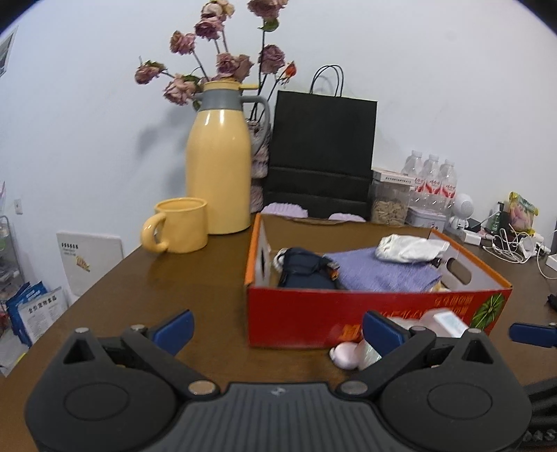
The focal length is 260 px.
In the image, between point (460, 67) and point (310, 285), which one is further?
point (460, 67)

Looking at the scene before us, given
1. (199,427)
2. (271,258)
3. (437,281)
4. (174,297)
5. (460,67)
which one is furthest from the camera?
(460,67)

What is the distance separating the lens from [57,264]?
3.042 feet

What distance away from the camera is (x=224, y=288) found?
1.102ft

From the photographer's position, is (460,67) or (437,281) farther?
(460,67)

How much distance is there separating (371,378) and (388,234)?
0.410 metres

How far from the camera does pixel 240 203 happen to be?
0.516m

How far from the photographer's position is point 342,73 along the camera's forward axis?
1.933 ft

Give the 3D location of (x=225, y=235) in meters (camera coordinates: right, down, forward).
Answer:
(-0.107, -0.032, 0.511)

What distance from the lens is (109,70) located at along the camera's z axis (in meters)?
0.601

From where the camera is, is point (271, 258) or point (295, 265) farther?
point (271, 258)

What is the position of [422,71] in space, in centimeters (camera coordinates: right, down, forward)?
(43.9, -55.1, 55.8)

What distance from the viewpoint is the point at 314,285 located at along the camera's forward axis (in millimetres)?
283

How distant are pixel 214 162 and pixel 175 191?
375 mm

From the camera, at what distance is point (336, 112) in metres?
0.555

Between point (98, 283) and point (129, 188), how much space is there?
23.31 inches

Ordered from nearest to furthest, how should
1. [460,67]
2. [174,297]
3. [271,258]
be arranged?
[174,297] < [271,258] < [460,67]

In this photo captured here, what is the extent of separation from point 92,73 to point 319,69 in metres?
0.831

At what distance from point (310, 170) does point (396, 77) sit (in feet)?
1.364

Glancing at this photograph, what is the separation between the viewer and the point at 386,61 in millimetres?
562

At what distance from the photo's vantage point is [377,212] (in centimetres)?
63.1

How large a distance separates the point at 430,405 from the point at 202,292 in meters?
0.310

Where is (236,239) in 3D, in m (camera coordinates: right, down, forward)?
(-0.082, -0.022, 0.496)
